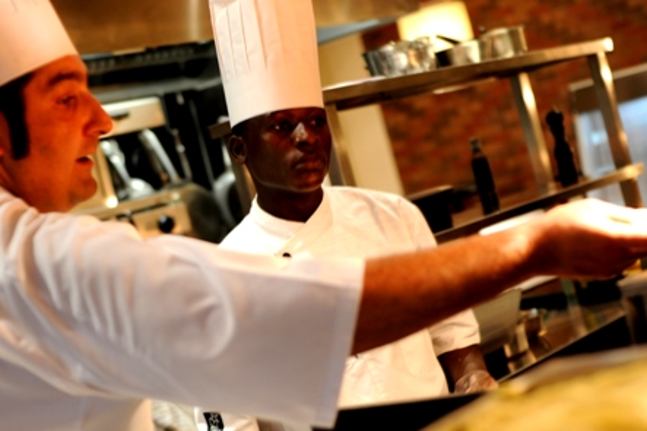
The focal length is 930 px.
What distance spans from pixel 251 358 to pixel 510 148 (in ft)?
21.5

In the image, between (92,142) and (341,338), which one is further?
(92,142)

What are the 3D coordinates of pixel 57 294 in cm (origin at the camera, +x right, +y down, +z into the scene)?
(-32, 10, 111)

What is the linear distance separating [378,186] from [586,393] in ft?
19.0

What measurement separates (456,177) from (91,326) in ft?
21.6

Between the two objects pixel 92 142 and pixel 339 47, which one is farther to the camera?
pixel 339 47

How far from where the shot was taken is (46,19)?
4.87 feet

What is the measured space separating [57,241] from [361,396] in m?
1.15

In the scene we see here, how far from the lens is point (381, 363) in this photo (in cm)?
214

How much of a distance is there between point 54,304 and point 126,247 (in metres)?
0.12

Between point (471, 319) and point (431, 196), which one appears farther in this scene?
point (431, 196)

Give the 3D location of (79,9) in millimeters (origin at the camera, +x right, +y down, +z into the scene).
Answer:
(-944, -797, 3572)

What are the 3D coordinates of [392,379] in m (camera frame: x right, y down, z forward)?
(0.16, 0.37, 2.13)

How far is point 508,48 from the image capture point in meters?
3.35

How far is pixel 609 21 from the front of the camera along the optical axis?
707cm

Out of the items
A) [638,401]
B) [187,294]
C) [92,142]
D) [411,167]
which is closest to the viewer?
[638,401]

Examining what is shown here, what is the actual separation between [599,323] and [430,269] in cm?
228

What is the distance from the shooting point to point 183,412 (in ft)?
10.9

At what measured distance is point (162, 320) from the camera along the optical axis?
1085 mm

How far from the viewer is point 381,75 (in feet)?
10.0

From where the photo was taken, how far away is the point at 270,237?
2298 millimetres

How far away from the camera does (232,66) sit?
2.38m

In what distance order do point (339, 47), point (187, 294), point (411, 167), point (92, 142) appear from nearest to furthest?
point (187, 294) → point (92, 142) → point (339, 47) → point (411, 167)
